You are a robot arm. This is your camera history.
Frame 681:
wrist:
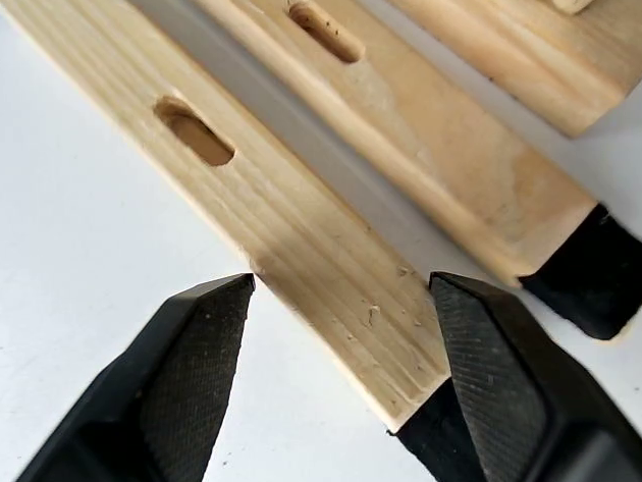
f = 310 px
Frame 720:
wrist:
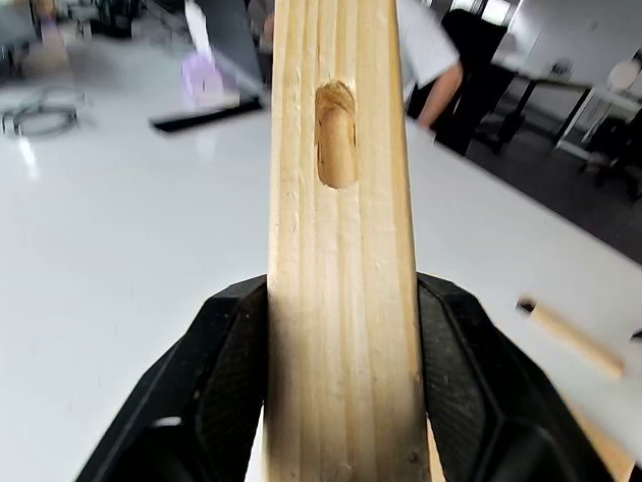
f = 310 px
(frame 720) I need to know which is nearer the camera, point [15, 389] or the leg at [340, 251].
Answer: The leg at [340, 251]
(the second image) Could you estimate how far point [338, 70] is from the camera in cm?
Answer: 10.1 cm
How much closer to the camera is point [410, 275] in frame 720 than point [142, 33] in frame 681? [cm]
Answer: 4.0 cm
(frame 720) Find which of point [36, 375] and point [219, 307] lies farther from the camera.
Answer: Point [36, 375]
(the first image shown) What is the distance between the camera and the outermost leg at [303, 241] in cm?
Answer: 10.2 cm
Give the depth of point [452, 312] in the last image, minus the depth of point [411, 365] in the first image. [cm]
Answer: -2.4 cm
